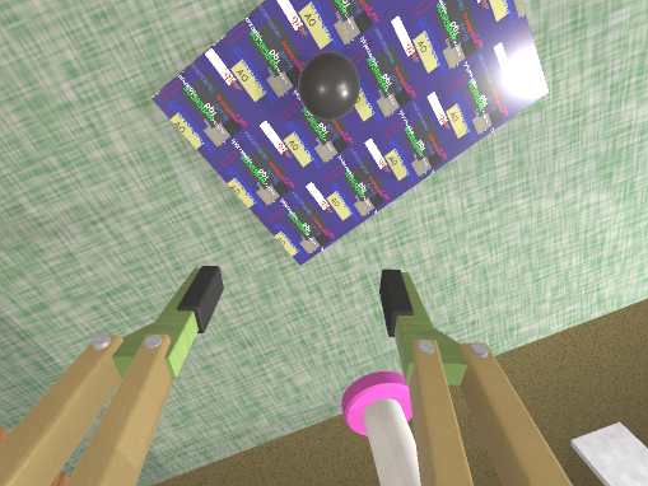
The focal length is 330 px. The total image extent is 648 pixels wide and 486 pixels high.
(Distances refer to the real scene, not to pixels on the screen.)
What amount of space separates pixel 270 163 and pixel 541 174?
0.822ft

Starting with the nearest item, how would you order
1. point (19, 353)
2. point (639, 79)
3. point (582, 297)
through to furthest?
point (639, 79), point (19, 353), point (582, 297)

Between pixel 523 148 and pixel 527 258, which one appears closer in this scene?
pixel 523 148

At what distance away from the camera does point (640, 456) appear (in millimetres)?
1660

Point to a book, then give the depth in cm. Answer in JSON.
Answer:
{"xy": [395, 124], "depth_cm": 24.5}

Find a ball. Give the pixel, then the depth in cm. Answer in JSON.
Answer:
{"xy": [329, 85], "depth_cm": 19.1}

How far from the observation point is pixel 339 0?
20.7 cm

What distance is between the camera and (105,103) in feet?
0.75

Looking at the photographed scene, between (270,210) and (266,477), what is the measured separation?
173.8 centimetres

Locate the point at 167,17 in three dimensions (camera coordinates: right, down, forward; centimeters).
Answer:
(-10.2, -14.7, 21.3)

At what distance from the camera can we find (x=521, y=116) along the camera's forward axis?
0.908 feet

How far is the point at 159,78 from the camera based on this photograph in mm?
226

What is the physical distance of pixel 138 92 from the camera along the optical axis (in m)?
0.23

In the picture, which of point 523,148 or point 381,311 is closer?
point 523,148

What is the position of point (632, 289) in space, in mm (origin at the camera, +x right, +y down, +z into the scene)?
(368, 56, 388)

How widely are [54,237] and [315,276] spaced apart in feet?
0.71

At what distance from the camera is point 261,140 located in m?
0.24

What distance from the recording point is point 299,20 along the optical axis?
0.684 ft

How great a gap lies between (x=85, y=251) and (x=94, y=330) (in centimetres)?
8.3
